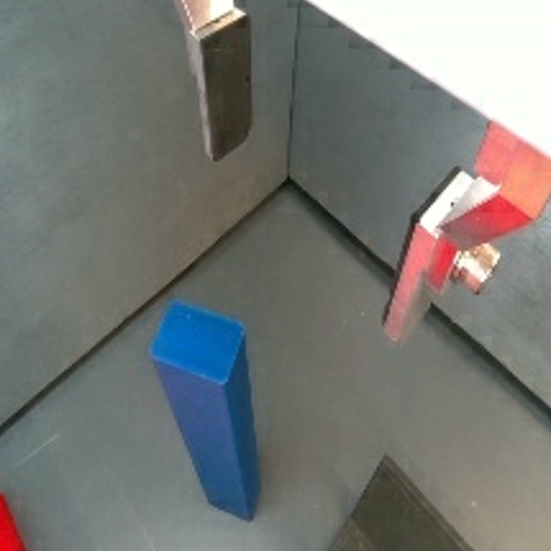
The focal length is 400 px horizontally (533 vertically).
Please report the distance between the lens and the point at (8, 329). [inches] 10.7 inches.
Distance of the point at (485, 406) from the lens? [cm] 29.9 centimeters.
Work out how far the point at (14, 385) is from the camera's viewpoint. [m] 0.289 meters.
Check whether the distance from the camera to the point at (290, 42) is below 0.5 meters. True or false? True.
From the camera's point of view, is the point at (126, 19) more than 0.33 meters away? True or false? False.
